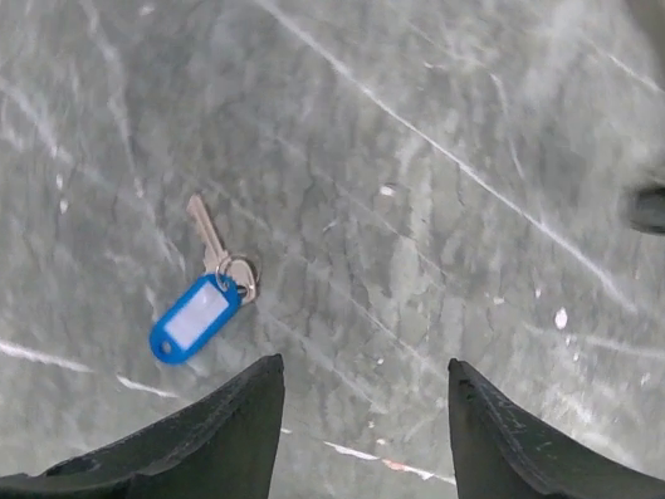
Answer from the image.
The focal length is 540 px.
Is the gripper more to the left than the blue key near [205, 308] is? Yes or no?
No.
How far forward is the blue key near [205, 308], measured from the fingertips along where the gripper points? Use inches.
2.7
